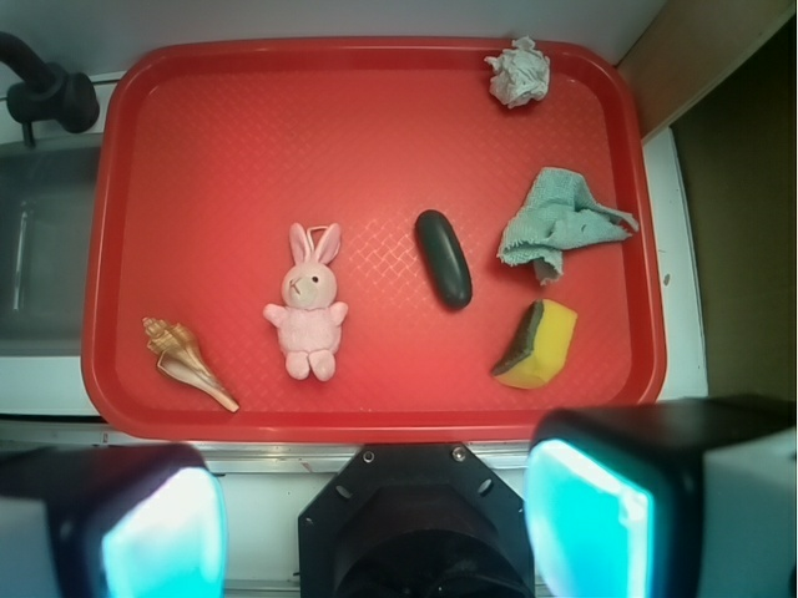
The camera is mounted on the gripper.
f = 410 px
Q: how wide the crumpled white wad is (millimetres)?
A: roughly 45 mm
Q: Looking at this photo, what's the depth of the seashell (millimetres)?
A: 264 mm or so.
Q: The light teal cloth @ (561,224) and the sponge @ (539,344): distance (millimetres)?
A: Roughly 80 mm.
